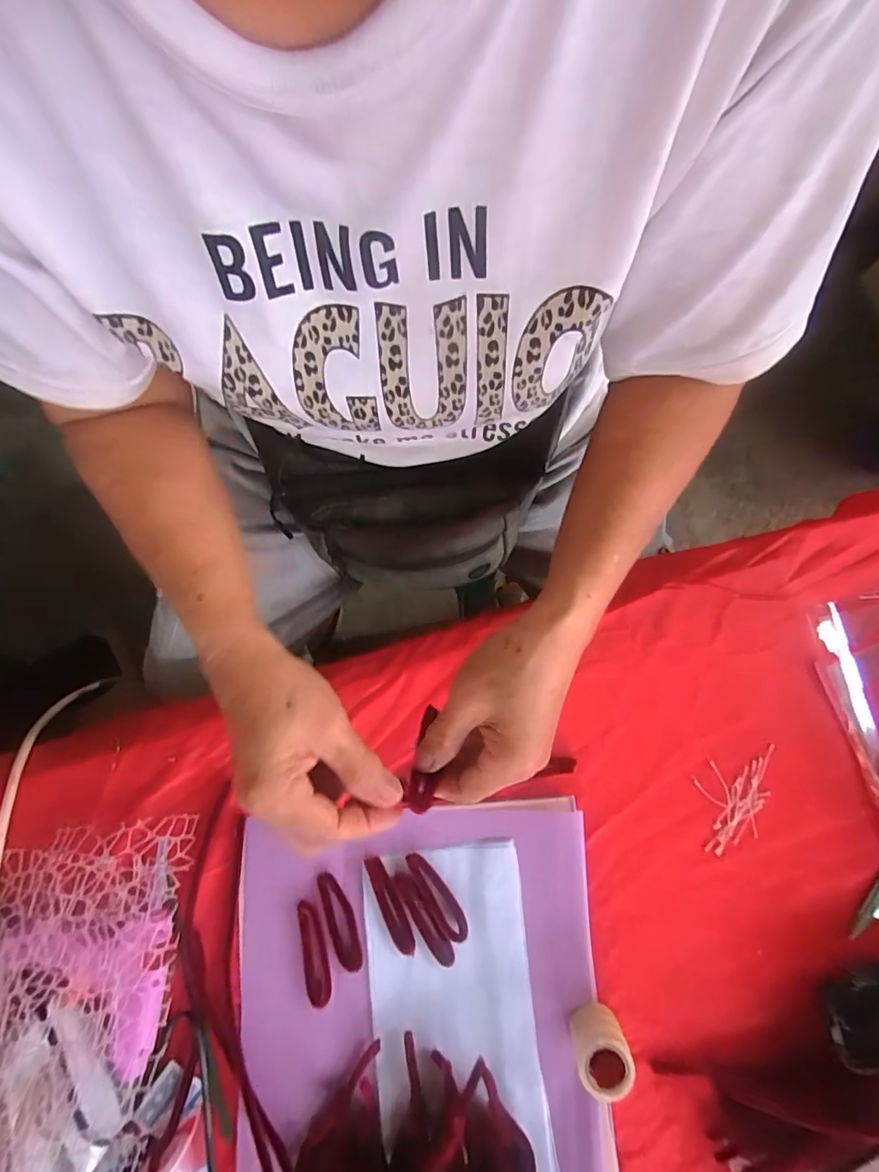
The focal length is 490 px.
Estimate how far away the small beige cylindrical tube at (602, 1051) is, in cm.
34.4
